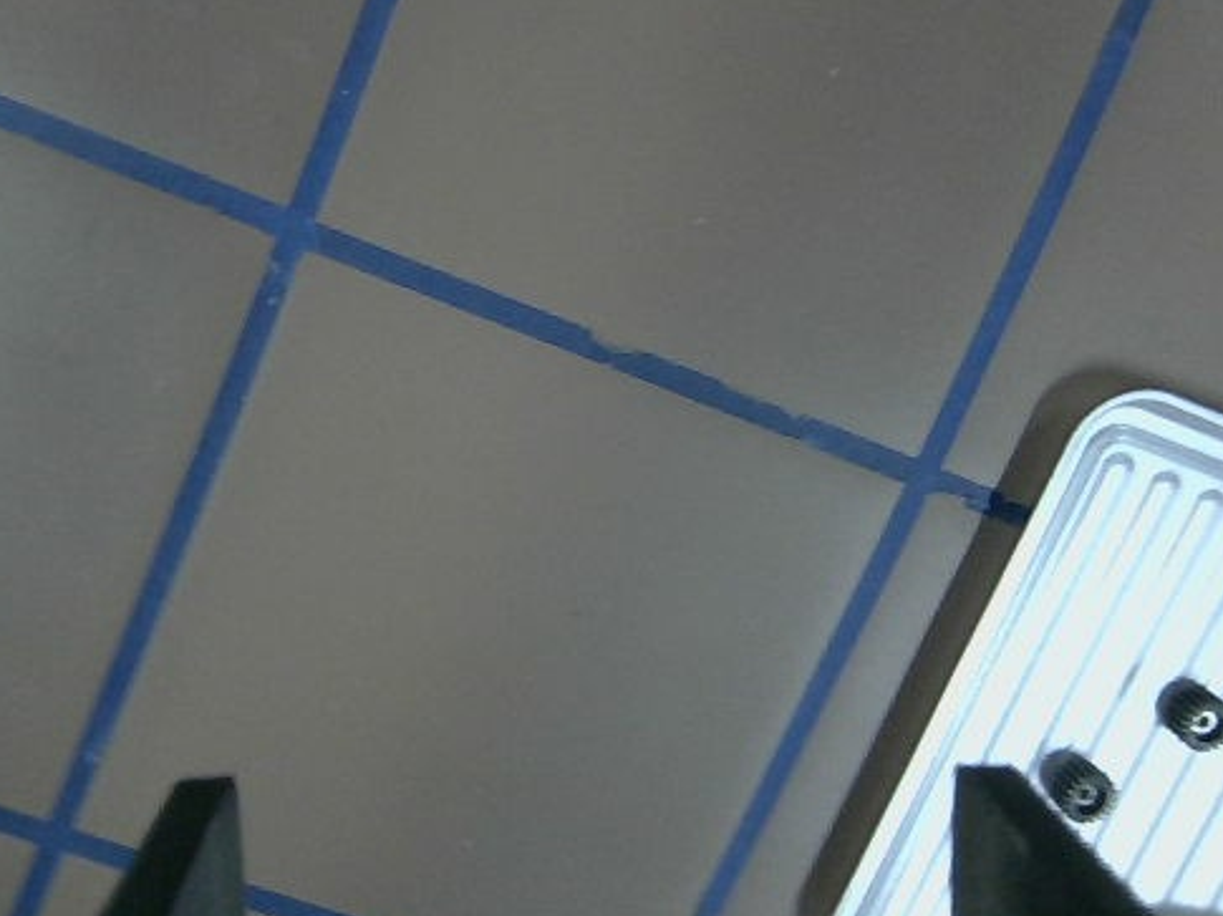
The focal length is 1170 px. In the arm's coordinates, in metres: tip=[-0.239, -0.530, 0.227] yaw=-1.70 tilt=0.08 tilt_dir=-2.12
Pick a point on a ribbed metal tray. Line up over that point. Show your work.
Ribbed metal tray: pixel (1156, 569)
Going straight down, the gripper lands at: (488, 445)
Error right in the image: about 0.237 m
Error up in the image: about -0.052 m
Image right, in the arm's axes = (cos(yaw), sin(yaw)) = (cos(-1.70), sin(-1.70)) = (-0.129, -0.992)
Image up, in the arm's axes = (-sin(yaw), cos(yaw)) = (0.992, -0.129)
Move = error right * image right + error up * image up = 0.237 * (-0.129, -0.992) + (-0.052) * (0.992, -0.129) = (-0.082, -0.228) m
New position = tip + move = (-0.239, -0.530) + (-0.082, -0.228) = (-0.321, -0.758) m
Length of the move = sqrt((-0.082)^2 + (-0.228)^2) = 0.242 m
Lined up before the move (within 0.02 m)? 0.242 >= 0.02, so no
